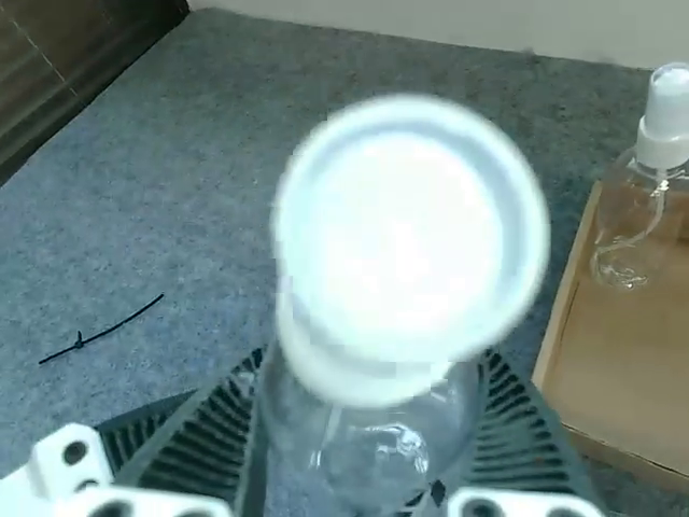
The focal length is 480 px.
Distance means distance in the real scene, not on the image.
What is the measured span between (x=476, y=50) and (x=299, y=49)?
0.196m

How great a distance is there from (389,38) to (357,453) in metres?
0.491

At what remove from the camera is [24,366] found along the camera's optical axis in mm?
384

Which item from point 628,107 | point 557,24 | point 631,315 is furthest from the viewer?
point 557,24

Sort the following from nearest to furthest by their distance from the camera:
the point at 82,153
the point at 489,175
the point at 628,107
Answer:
the point at 489,175, the point at 628,107, the point at 82,153

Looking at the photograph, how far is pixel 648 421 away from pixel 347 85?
377 millimetres

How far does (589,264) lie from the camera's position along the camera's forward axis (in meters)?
0.305

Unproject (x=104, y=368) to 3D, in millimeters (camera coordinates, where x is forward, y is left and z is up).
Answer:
(363, 188, -82)

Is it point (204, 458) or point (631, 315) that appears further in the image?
point (631, 315)

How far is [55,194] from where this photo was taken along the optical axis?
0.503 meters

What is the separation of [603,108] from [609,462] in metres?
0.266

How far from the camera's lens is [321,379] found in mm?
85

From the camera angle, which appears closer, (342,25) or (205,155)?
(205,155)

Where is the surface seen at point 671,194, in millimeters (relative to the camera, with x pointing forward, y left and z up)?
(231, -149, 31)

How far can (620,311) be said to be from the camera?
28.7cm

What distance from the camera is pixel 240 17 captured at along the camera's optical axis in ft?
2.009

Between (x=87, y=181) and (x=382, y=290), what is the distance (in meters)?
0.516

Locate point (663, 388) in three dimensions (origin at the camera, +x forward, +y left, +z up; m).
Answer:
(0.260, -0.164, -0.069)

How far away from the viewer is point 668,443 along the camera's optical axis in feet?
0.803

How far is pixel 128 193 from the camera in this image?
0.473m

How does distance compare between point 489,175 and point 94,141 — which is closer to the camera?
point 489,175

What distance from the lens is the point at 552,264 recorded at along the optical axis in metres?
0.316

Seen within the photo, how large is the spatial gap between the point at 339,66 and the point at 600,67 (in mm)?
243
